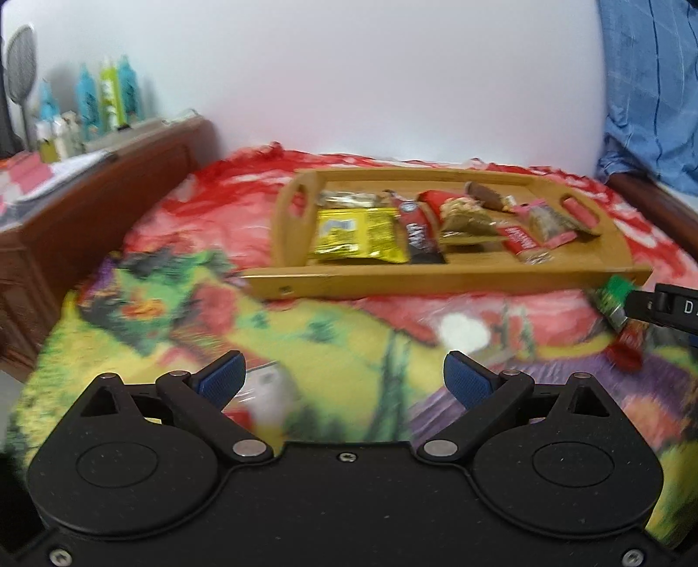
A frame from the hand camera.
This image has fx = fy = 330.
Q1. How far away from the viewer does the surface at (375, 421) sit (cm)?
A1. around 17.0 centimeters

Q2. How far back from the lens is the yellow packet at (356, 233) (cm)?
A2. around 27.8 centimeters

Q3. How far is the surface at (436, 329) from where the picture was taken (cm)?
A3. around 20.1 centimeters

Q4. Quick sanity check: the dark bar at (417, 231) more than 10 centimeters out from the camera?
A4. yes

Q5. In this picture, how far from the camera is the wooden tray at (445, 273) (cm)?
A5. around 22.3 centimeters

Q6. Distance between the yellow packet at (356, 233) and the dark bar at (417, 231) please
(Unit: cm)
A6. around 5.2 centimeters

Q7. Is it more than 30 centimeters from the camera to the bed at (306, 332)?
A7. no

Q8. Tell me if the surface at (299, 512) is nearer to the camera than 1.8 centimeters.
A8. no

